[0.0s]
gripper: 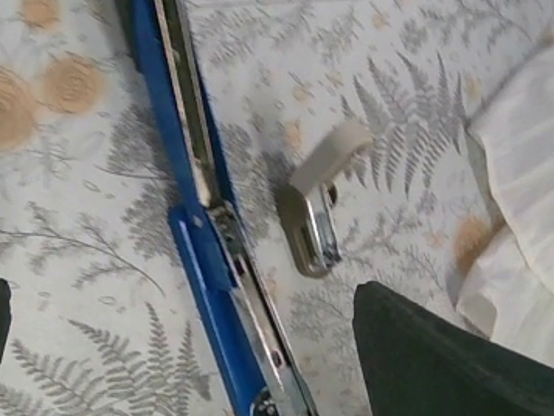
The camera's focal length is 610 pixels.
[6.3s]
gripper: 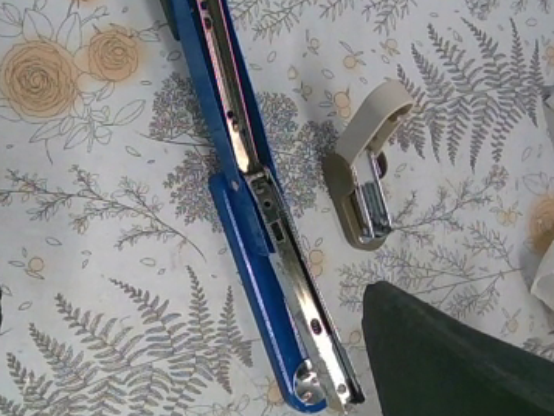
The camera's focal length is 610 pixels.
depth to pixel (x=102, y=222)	305 millimetres.
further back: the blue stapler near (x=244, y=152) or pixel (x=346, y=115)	Pixel (x=346, y=115).
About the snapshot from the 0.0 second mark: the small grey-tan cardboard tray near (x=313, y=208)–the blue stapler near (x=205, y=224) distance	78 millimetres.
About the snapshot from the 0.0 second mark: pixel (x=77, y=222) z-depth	291 millimetres.
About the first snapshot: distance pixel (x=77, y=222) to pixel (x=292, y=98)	157 millimetres.
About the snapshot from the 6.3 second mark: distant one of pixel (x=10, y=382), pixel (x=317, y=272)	Pixel (x=317, y=272).
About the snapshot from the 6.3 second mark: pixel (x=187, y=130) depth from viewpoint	327 millimetres.
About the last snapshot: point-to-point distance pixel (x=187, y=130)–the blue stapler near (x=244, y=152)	38 millimetres.
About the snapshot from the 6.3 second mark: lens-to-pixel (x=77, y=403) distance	300 millimetres.
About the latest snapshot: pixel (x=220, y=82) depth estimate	300 millimetres.
